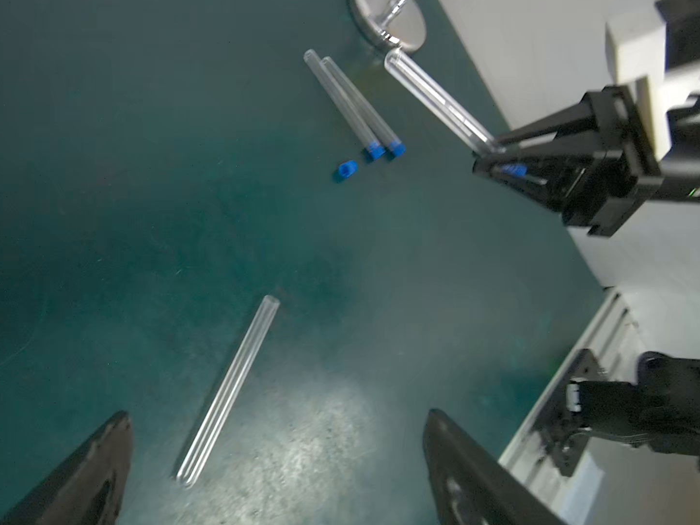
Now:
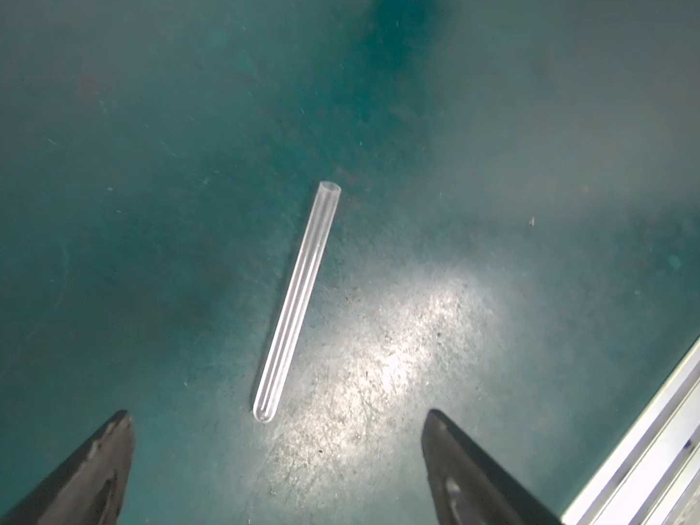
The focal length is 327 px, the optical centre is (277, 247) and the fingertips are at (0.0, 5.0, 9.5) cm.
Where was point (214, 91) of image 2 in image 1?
[200, 208]
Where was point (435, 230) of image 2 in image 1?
[337, 347]
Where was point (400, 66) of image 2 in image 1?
[329, 225]
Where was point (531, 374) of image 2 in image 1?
[389, 474]
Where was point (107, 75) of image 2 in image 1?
[121, 174]
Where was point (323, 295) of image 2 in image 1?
[249, 382]
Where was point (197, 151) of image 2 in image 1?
[176, 247]
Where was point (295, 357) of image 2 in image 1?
[221, 431]
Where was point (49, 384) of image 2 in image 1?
out of view
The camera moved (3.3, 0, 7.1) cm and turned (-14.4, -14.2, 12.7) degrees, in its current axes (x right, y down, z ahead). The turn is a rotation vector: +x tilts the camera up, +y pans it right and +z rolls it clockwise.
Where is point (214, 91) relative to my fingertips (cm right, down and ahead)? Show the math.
Same point in image 1: (200, 208)
Lens distortion: small
Corrected for the turn = (200, 208) rotated by (14.4, 14.2, -12.7) degrees = (264, 133)
Disparity in x = 264 - 214 = 50 px
Pixels from centre = 264 - 277 = -13 px
Depth = (focal length × move right - pixels from centre × move ahead) / disparity = (327 × 3.3 - (-13) × 7.1) / 50 = (1079.1 - (-92.3)) / 50 = 1171.4 / 50 = 23.4 cm
Right of the camera ≈ -4.4 cm
Down from the camera ≈ -10.4 cm
Offset = (right, down, depth) - fingertips = (-4.4, -10.4, 23.4) - (0.0, 5.0, 9.5) = (-4.4, -15.4, 13.9) cm
Is that point where the fingertips would close? no
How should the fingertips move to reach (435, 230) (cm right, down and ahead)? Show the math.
Same point in image 1: (337, 347)
Lens distortion: small, but non-square pixels can throw off triangulation
Depth by eye ≈ 24.4 cm
Right of the camera = (x - centre x) × depth / focal length = (435 - 277) × 24.4 / 327 = 11.8 cm
Down from the camera = (y - centre y) × depth / focal length = (230 - 247) × 24.4 / 327 = -1.3 cm
Offset = (right, down, depth) - fingertips = (11.8, -1.3, 24.4) - (0.0, 5.0, 9.5) = (11.8, -6.3, 14.9) cm
Is that point where the fingertips would close? no
